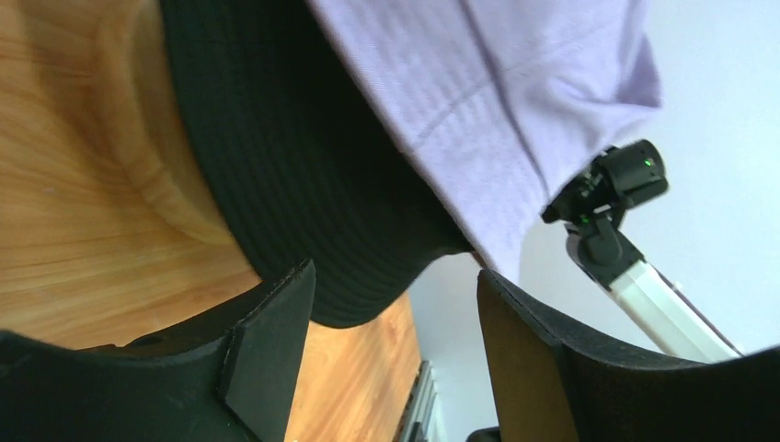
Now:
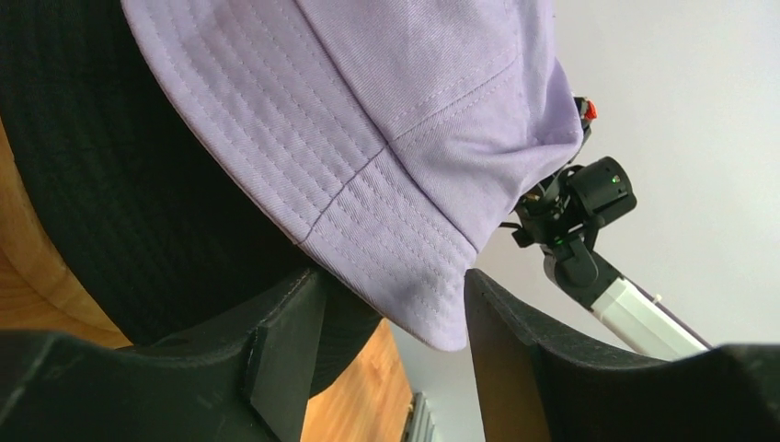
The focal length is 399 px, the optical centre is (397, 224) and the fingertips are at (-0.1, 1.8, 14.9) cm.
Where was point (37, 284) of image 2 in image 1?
[134, 176]
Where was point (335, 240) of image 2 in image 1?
[438, 156]
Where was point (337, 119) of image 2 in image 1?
[453, 43]
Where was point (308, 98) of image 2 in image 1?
[430, 19]
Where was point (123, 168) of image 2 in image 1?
[245, 65]
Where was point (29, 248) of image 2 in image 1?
[133, 140]
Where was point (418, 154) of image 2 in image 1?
[522, 88]
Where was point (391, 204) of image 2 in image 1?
[487, 134]
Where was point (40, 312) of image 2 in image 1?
[135, 203]
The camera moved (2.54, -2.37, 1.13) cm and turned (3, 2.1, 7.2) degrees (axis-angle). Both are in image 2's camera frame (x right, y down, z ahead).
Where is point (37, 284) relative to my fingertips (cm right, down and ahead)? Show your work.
In image 1: (134, 176)
Lens distortion: small
With the camera's turn undone = (134, 176) rotated by (-3, -2.1, -7.2) degrees = (111, 231)
Shift in x = 111 − 37 = 74 px
Pixels from centre = 111 − 397 = -286 px
Depth = (focal length × move right − pixels from centre × move ahead) ÷ shift = (399 × 2.54 − (-286) × 1.13) ÷ 74 = (1013.46 − (-323.18)) ÷ 74 = 1336.64 ÷ 74 = 18.1 cm
Right of the camera ≈ -16.6 cm
Down from the camera ≈ 2.7 cm
Offset = (right, down, depth) − fingertips = (-16.6, 2.7, 18.1) − (-0.1, 1.8, 14.9) = (-16.5, 0.9, 3.2) cm
Would the fingertips close on that exact spot? no
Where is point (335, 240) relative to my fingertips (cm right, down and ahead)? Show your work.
In image 1: (438, 156)
Lens distortion: small
With the camera's turn undone = (438, 156) rotated by (-3, -2.1, -7.2) degrees = (416, 174)
Shift in x = 416 − 335 = 81 px
Pixels from centre = 416 − 397 = 19 px
Depth = (focal length × move right − pixels from centre × move ahead) ÷ shift = (399 × 2.54 − 19 × 1.13) ÷ 81 = (1013.46 − 21.47) ÷ 81 = 991.99 ÷ 81 = 12.2 cm
Right of the camera = (x − centre x) × depth ÷ focal length = (335 − 397) × 12.2 ÷ 399 = -1.9 cm
Down from the camera = (y − centre y) × depth ÷ focal length = (240 − 224) × 12.2 ÷ 399 = 0.5 cm
Offset = (right, down, depth) − fingertips = (-1.9, 0.5, 12.2) − (-0.1, 1.8, 14.9) = (-1.8, -1.3, -2.7) cm
Would the fingertips close on that exact spot? no
